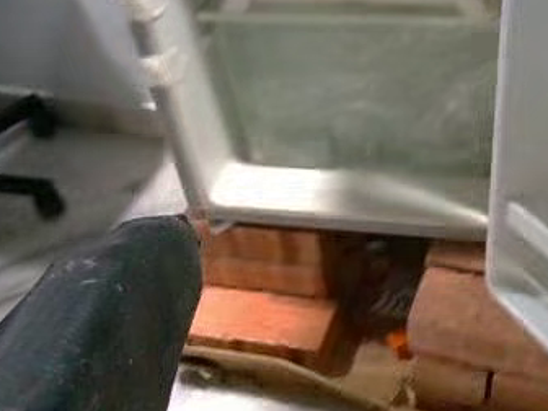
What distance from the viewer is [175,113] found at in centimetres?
81.8

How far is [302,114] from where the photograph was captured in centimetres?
86.8

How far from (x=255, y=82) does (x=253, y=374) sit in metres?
0.400

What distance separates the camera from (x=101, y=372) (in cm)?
6.9

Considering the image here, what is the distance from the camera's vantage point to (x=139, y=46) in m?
0.763

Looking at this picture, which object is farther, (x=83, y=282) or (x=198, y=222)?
(x=198, y=222)

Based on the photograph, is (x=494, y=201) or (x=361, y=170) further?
(x=361, y=170)

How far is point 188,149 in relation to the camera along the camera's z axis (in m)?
0.853

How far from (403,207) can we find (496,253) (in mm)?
236

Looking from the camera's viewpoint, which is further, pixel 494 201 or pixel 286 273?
pixel 286 273

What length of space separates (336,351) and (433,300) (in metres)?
0.216

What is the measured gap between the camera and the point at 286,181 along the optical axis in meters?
0.901

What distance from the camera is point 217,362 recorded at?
0.949 metres

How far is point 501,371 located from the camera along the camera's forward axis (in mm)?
741

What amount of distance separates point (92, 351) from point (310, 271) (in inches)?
34.28

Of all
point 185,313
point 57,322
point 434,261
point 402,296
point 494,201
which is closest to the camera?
point 57,322

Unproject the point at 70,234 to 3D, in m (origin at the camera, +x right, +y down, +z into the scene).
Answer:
(-0.366, 0.053, 1.276)

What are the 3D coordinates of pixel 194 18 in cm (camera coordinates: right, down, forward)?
(-9.1, -22.2, 81.2)

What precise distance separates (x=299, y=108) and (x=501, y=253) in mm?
368

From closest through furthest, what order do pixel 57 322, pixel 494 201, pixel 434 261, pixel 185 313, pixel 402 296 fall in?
pixel 57 322
pixel 185 313
pixel 494 201
pixel 434 261
pixel 402 296

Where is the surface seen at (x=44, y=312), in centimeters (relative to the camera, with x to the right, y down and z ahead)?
(-2.3, 1.1, 7.1)

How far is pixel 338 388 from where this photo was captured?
0.863 m

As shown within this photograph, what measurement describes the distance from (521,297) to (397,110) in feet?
1.056
